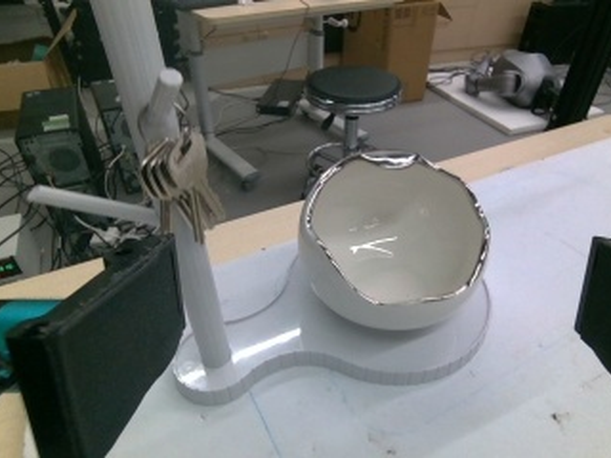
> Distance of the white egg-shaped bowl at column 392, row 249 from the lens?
34.4 centimeters
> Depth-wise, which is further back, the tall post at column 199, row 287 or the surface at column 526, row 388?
The surface at column 526, row 388
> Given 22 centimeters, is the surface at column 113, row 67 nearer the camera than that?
Yes
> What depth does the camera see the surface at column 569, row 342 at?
30.6 centimeters
